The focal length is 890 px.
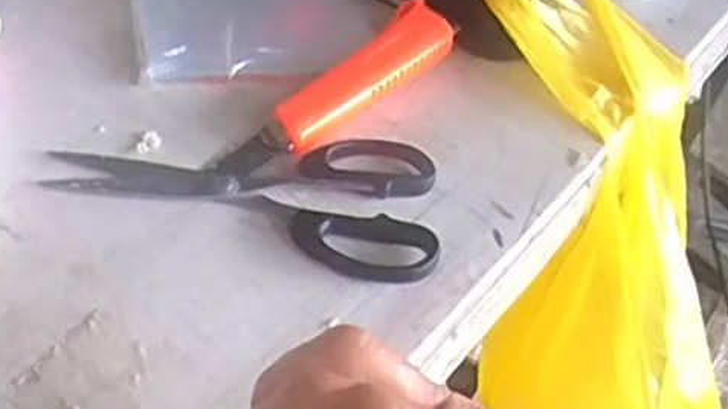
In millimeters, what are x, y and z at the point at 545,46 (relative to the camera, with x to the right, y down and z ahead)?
(96, -84, 478)

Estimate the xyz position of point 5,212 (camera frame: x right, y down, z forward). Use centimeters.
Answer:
(-15.1, 0.4, 36.6)

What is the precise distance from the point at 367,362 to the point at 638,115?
0.33 metres

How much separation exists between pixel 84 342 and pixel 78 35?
206 millimetres

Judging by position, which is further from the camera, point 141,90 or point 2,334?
point 141,90

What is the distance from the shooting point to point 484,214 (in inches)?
16.20

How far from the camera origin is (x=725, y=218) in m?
1.47

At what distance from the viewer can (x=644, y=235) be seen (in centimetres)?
47.2

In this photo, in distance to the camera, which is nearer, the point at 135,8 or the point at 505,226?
the point at 505,226

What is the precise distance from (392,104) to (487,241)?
0.10m

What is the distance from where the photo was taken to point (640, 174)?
0.48 m

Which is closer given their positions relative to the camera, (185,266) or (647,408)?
(185,266)

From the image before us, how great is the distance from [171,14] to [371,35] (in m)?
0.11

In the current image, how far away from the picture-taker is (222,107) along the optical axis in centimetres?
43.2

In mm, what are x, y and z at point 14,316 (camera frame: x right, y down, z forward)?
(-132, 42, 329)

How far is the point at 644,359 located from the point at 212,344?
9.03 inches

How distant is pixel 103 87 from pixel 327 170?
4.96 inches

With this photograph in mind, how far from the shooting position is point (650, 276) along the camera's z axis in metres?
0.47

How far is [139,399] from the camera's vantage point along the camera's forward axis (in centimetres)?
31.5

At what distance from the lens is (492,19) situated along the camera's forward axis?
1.603 ft

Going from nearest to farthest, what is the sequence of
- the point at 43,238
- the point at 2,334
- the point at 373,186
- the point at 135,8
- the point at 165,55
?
the point at 2,334 → the point at 43,238 → the point at 373,186 → the point at 165,55 → the point at 135,8

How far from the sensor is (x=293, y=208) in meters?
0.39

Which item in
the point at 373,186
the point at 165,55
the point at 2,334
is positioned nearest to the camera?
the point at 2,334
